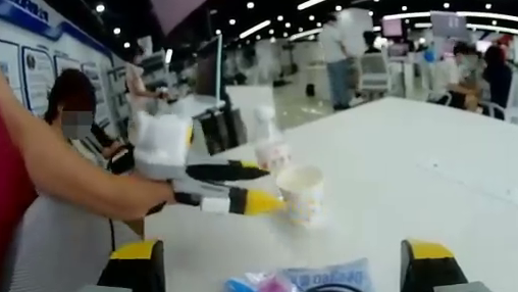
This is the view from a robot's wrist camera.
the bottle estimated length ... 0.11 m
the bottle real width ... 0.05 m
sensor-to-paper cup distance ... 0.32 m
